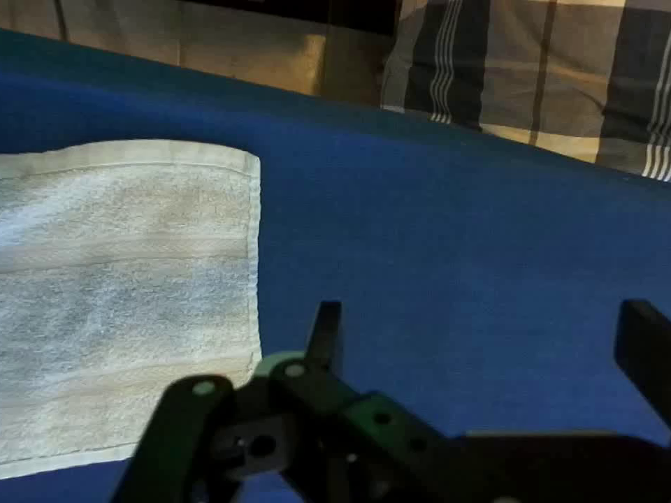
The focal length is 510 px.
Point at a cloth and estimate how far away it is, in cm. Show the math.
Pixel: (98, 232)
Opposite edges: (96, 143), (97, 461)
Size in pixels = sqrt((97 - 96)**2 + (461 - 143)**2) = 318 px
Real size ~ 23.0 cm
Distance from the camera = focal length * real size / size in pixels = 510 * 23.0 / 318 = 36.9 cm
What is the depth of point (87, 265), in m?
0.34
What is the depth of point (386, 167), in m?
0.38
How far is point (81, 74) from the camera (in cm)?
31.2
